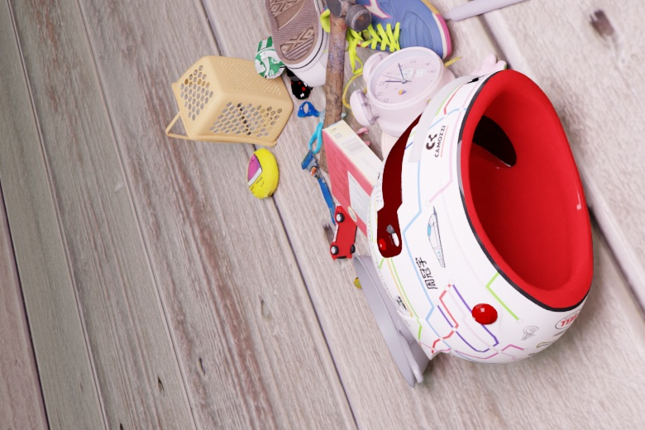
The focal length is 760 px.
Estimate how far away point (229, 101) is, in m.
1.276
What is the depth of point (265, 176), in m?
1.371
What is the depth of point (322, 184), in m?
1.254
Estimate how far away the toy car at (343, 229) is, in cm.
120.6
